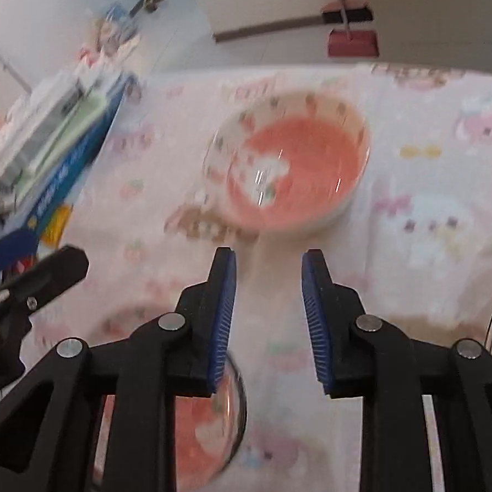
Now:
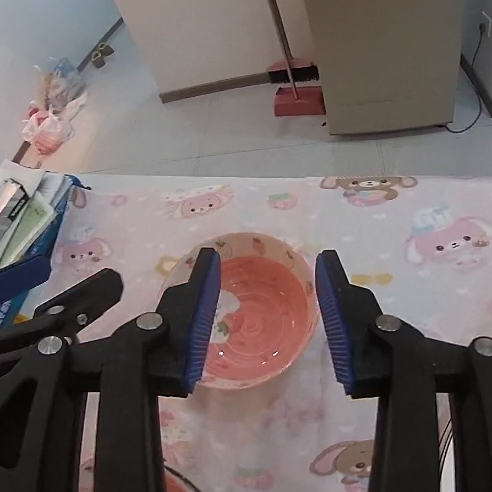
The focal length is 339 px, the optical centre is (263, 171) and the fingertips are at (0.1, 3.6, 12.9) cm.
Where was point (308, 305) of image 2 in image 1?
[358, 156]
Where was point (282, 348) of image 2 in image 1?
[331, 204]
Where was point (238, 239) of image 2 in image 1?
[291, 99]
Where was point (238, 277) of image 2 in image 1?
[288, 141]
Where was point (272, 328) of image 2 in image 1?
[320, 189]
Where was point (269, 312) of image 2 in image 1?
[318, 175]
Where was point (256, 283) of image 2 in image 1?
[305, 148]
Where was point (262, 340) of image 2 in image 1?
[311, 201]
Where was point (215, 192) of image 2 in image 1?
[270, 79]
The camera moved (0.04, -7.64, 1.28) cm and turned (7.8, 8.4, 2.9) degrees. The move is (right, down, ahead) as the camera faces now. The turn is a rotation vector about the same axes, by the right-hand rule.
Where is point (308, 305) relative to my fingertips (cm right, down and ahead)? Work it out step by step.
Same point in image 1: (358, 156)
Lens distortion: too large to triangulate
Depth ≈ 23.0 cm
Right of the camera ≈ 3.2 cm
Down from the camera ≈ 9.7 cm
From the fingertips = (right, down, depth) - fingertips = (3.2, 9.7, 23.0) - (0.1, 3.6, 12.9) = (3.1, 6.1, 10.1) cm
Between the fingers? no
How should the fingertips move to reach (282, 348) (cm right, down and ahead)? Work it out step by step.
Same point in image 1: (331, 204)
Lens distortion: too large to triangulate
Depth ≈ 23.8 cm
Right of the camera ≈ 1.5 cm
Down from the camera ≈ 13.8 cm
From the fingertips = (right, down, depth) - fingertips = (1.5, 13.8, 23.8) - (0.1, 3.6, 12.9) = (1.4, 10.2, 10.9) cm
Between the fingers? no
